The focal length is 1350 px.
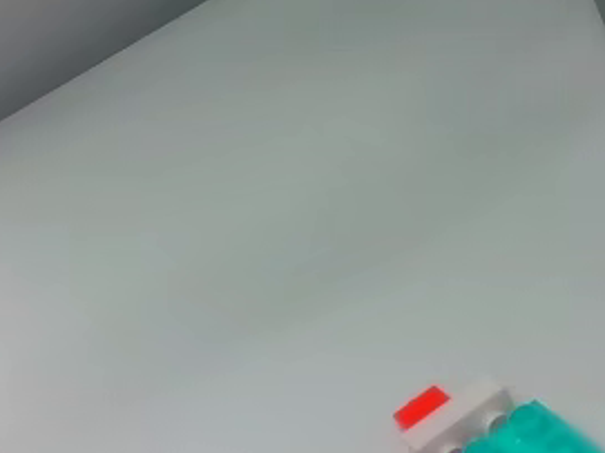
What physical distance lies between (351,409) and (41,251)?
0.775ft

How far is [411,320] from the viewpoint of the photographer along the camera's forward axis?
17.76 inches

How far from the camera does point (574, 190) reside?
469 millimetres

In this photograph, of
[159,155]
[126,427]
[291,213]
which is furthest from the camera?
[159,155]

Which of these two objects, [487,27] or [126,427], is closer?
[126,427]

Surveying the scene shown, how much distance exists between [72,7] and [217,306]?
33.7 centimetres

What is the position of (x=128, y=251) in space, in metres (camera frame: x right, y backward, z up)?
(-0.075, -0.579, -0.011)

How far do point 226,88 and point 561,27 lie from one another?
0.18 meters

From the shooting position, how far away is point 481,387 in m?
0.39

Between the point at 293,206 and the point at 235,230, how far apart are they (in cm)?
2.6

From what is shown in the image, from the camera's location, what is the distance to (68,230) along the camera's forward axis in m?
0.62

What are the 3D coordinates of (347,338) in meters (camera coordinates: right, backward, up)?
(0.015, -0.459, -0.038)

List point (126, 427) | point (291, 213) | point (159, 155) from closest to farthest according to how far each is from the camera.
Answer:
point (126, 427), point (291, 213), point (159, 155)

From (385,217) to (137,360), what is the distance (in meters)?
0.11

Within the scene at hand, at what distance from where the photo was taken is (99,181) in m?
0.65

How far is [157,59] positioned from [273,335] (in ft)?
0.99

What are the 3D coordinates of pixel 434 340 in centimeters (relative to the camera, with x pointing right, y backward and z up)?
(4.3, -43.7, -3.7)

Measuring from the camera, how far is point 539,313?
42.5 cm

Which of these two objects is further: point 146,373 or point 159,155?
point 159,155

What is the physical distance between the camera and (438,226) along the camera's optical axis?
1.603ft

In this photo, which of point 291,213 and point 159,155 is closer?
point 291,213

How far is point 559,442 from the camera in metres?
0.36

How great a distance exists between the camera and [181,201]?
1.943 feet
